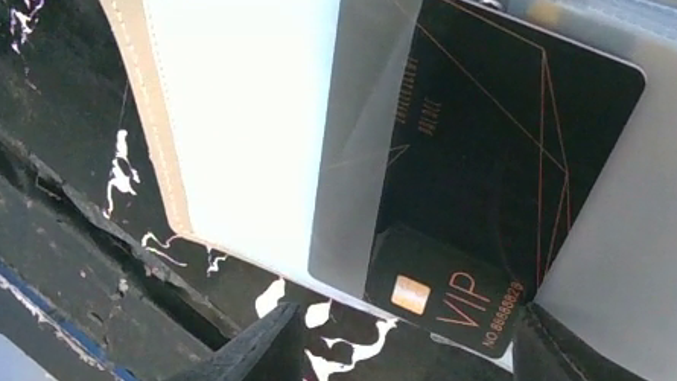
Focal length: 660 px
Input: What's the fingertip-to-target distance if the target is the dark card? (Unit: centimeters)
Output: 5.2 centimeters.
